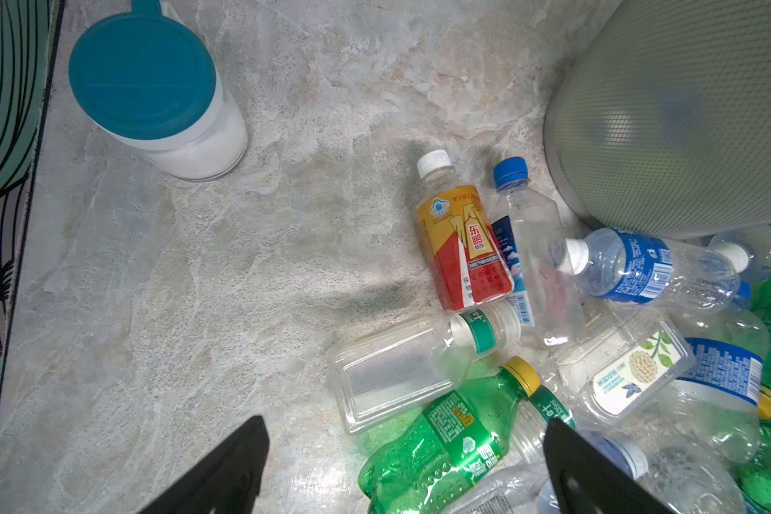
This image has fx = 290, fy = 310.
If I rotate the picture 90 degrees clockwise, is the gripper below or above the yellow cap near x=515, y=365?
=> above
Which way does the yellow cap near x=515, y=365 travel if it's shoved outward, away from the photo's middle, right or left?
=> right
